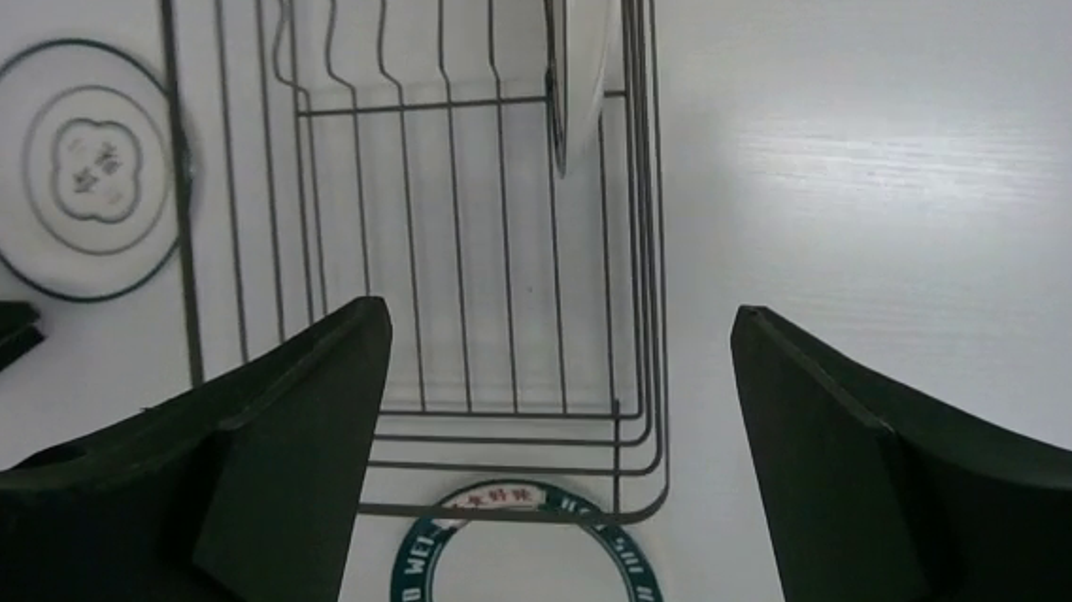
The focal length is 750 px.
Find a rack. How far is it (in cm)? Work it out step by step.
Location: (368, 21)
Edges: (203, 143), (658, 125)
Apparent span = √((658 − 203)² + (143 − 125)²) = 455 px
Actual span ≈ 30.4 cm
Depth = focal length × actual span ÷ apparent span = 750 × 30.4 ÷ 455 = 50.1 cm
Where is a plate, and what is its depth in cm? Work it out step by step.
Location: (67, 144)
Edges: (59, 42), (77, 300)
Apparent span = √((77 − 59)² + (300 − 42)²) = 259 px
Actual span ≈ 18.2 cm
Depth = focal length × actual span ÷ apparent span = 750 × 18.2 ÷ 259 = 52.7 cm
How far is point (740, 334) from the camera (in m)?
0.142
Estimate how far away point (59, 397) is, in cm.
53.4
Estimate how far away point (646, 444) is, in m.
0.463
